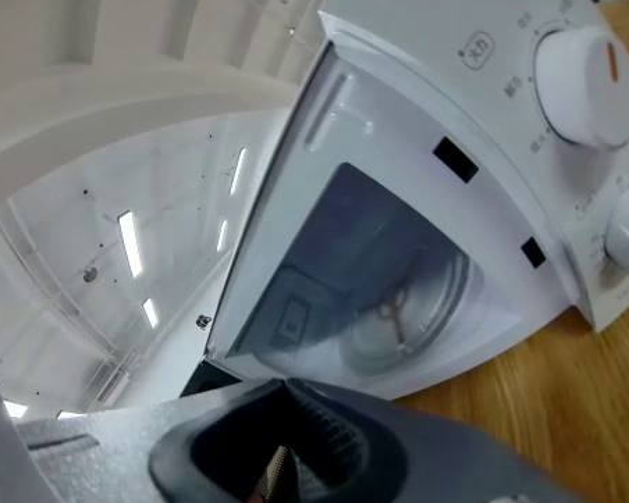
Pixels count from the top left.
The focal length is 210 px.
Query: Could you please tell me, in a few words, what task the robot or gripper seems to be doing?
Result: Opening or closing a microwave
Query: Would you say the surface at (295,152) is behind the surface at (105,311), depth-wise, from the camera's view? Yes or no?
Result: No.
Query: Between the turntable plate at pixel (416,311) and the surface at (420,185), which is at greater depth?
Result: The turntable plate at pixel (416,311).
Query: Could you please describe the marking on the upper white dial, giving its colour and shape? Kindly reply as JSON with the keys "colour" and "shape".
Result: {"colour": "orange", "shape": "short line"}
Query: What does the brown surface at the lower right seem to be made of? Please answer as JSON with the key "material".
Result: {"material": "wood"}
